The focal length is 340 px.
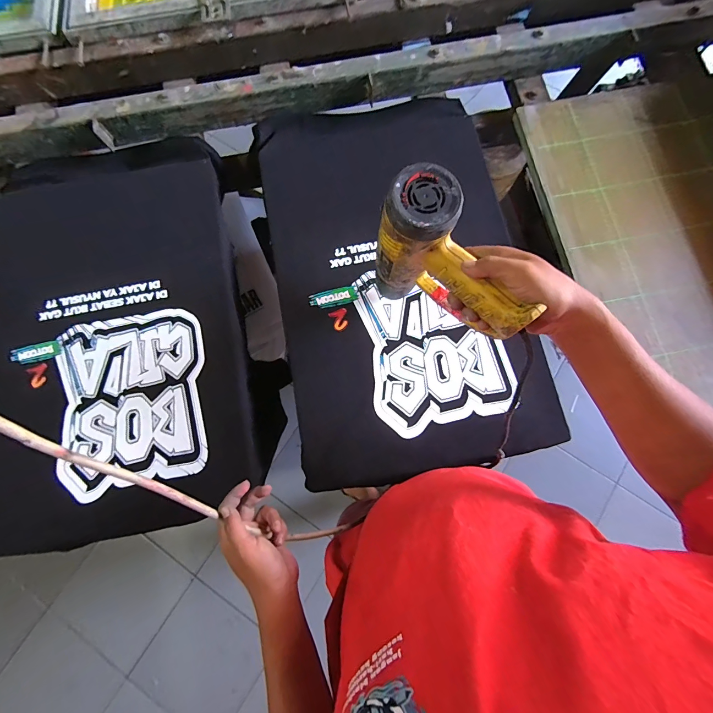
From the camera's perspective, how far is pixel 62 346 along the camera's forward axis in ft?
1.778

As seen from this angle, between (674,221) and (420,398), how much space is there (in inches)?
21.00

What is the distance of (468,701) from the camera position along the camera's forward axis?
0.188 metres

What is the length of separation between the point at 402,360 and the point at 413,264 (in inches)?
7.81

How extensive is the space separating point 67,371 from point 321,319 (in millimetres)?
409

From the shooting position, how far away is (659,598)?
0.664 feet

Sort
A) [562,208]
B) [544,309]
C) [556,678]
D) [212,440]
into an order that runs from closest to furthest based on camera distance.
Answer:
[556,678]
[544,309]
[212,440]
[562,208]

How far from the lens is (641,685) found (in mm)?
165

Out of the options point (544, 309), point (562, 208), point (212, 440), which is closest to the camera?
point (544, 309)

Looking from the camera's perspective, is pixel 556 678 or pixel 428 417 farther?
pixel 428 417

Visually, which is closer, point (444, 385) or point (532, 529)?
point (532, 529)

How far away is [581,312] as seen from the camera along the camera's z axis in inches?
11.85

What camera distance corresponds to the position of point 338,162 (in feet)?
2.073

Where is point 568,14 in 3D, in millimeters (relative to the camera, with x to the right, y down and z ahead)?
(434, -702, 695)

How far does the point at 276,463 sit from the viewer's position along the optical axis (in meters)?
1.354

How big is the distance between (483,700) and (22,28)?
110.1 cm

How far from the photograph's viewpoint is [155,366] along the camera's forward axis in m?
0.536

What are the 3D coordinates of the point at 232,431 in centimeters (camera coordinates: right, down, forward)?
(-19.1, 11.6, 52.4)

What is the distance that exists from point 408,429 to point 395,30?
0.778m

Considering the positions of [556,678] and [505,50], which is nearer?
[556,678]

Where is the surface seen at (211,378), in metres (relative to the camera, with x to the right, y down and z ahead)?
(-0.228, 0.035, 0.533)

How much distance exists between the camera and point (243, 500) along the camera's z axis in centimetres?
43.0

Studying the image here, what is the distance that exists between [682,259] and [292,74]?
2.410ft
